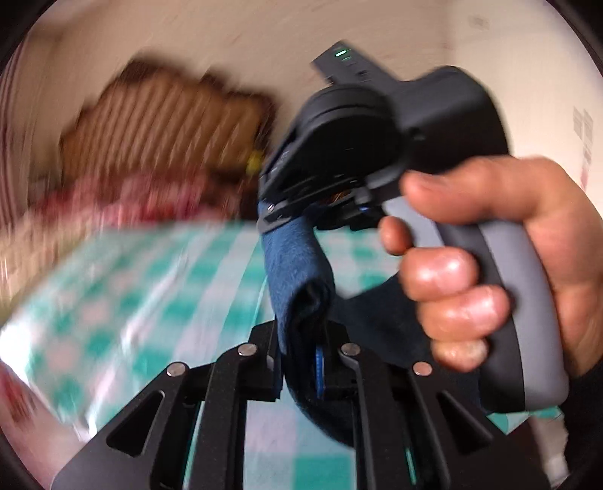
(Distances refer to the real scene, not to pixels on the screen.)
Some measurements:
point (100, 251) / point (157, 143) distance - 4ft
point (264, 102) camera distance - 4ft
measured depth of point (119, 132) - 4ft
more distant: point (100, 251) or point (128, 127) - point (128, 127)
